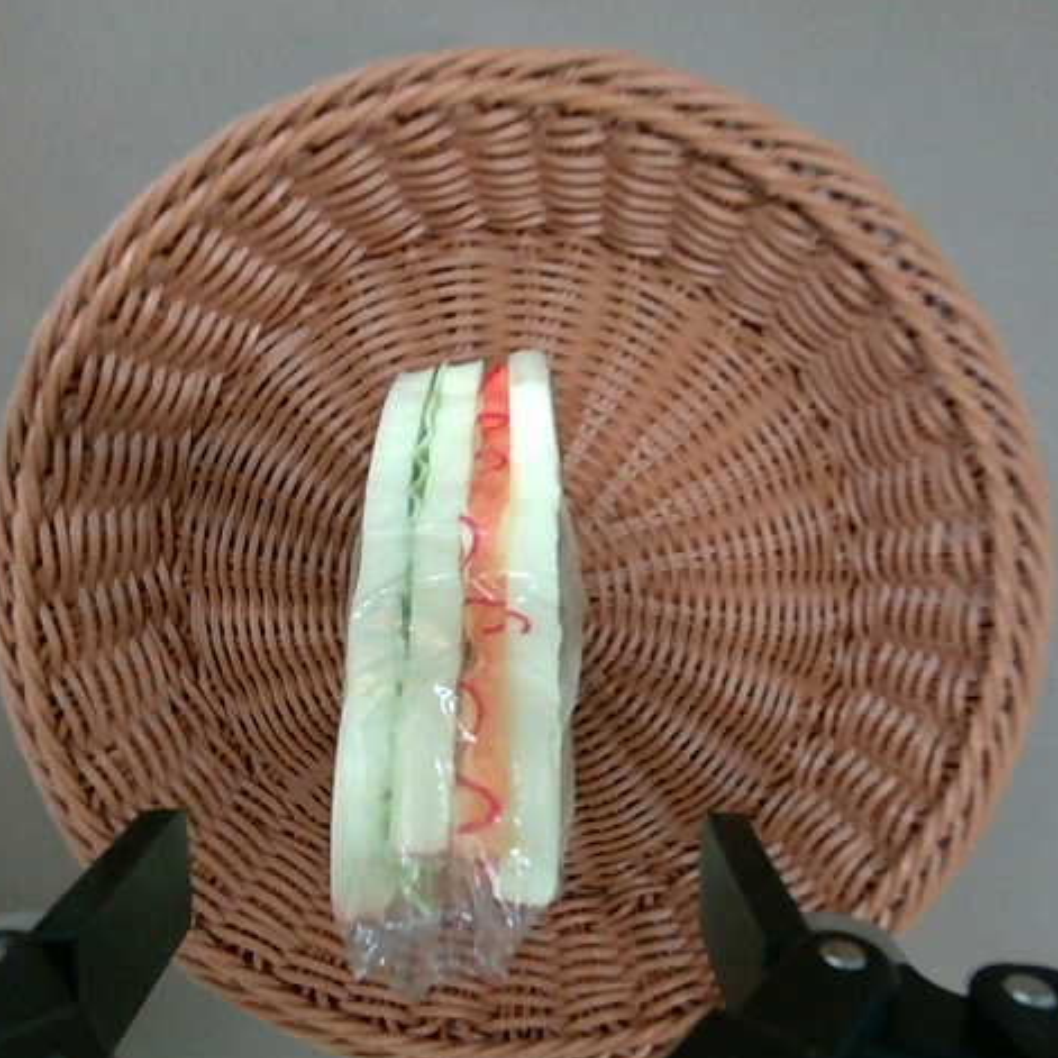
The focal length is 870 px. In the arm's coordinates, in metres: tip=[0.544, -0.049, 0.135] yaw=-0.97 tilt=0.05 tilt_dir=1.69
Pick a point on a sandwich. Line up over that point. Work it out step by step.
Sandwich: at (454, 670)
Where the gripper would land: (457, 800)
Error right in the picture ≈ -0.002 m
Error up in the picture ≈ 0.023 m
Picture right, in the arm's axes = (cos(yaw), sin(yaw)) = (cos(-0.97), sin(-0.97)) = (0.565, -0.825)
Picture up, in the arm's axes = (-sin(yaw), cos(yaw)) = (0.825, 0.565)
Move = error right × picture right + error up × picture up = -0.002 × (0.565, -0.825) + 0.023 × (0.825, 0.565) = (0.018, 0.015) m
Target = tip + move = (0.544, -0.049) + (0.018, 0.015) = (0.562, -0.034) m
Distance to move = √(0.018² + 0.015²) = 0.023 m
Lined up already (within 0.02 m)? 0.023 ≥ 0.02, so no
